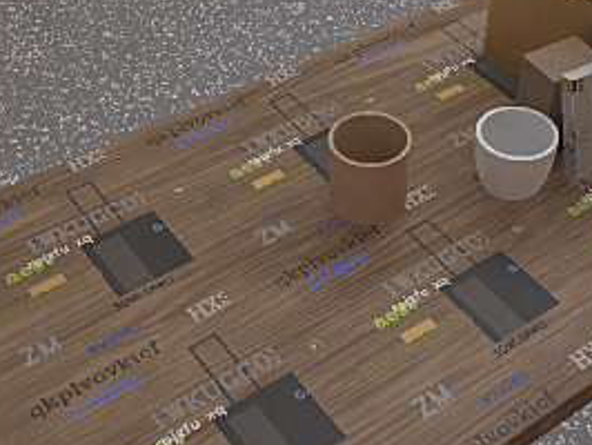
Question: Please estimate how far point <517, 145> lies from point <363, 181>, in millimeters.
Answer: 185

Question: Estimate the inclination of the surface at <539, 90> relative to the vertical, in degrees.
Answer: 0

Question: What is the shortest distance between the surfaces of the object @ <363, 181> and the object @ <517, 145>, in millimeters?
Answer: 66

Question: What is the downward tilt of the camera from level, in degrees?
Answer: 46

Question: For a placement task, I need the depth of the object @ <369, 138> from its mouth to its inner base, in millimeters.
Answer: 68

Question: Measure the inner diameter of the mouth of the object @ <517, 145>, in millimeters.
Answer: 70

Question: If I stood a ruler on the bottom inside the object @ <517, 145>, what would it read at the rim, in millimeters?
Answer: 53

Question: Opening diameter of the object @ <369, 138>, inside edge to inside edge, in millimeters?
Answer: 69

